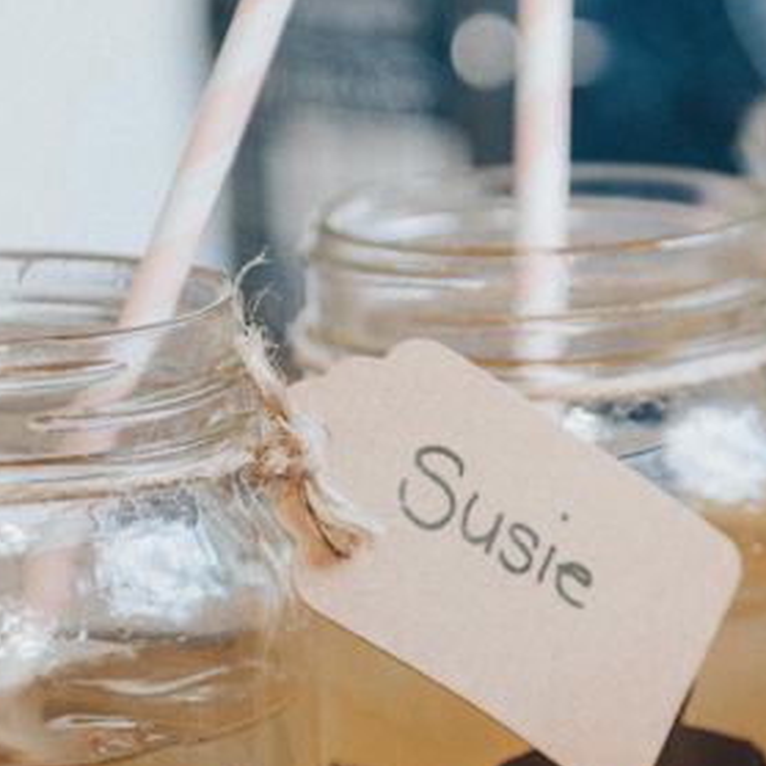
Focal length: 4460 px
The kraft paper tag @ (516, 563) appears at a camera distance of 0.575 meters.
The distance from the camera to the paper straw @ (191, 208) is 0.570 meters.
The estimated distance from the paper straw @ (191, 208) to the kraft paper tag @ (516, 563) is 0.062 meters.
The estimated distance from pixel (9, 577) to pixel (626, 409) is 0.093 meters.
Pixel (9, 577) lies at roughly 0.560 meters from the camera.
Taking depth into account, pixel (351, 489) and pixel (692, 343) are 0.059 meters apart.
